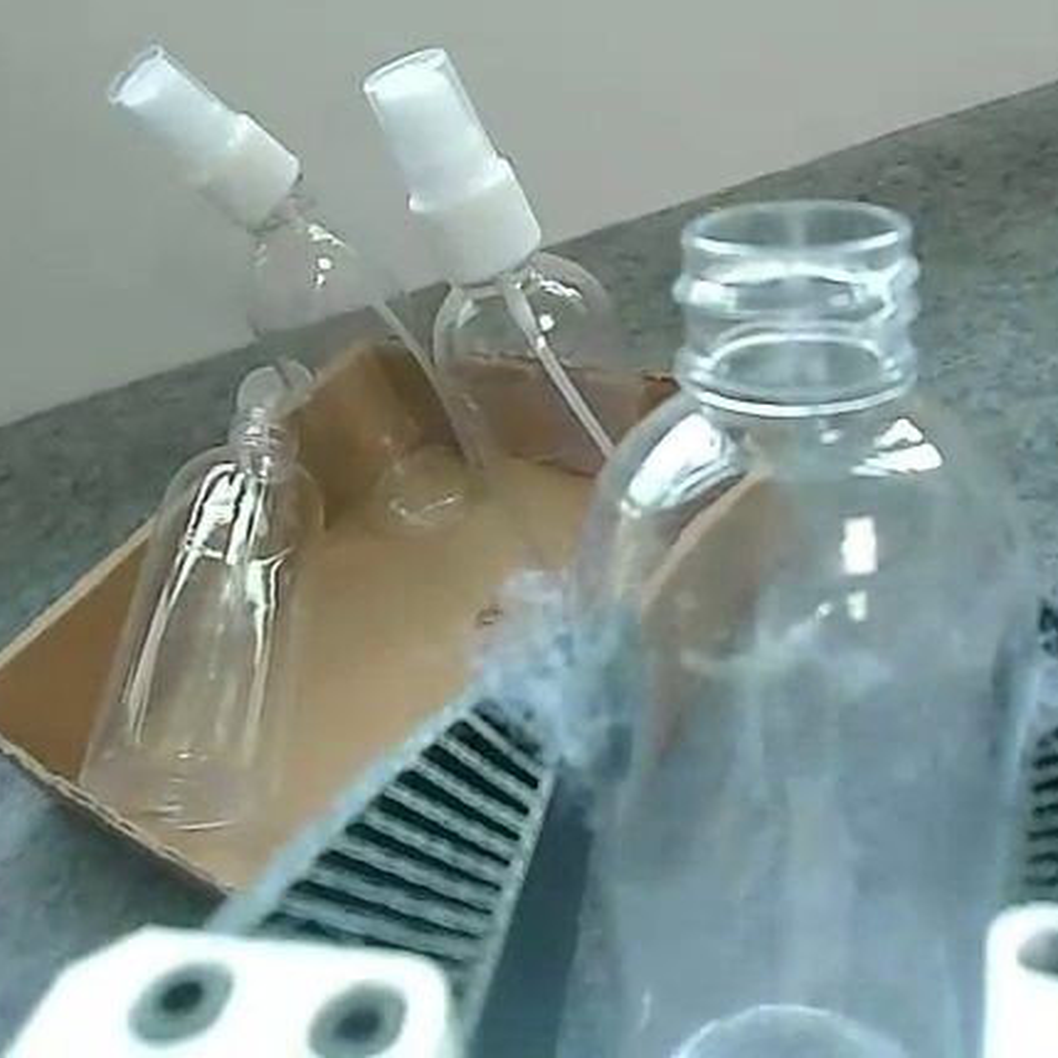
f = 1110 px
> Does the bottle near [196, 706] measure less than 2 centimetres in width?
no
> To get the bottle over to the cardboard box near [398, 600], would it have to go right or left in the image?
right
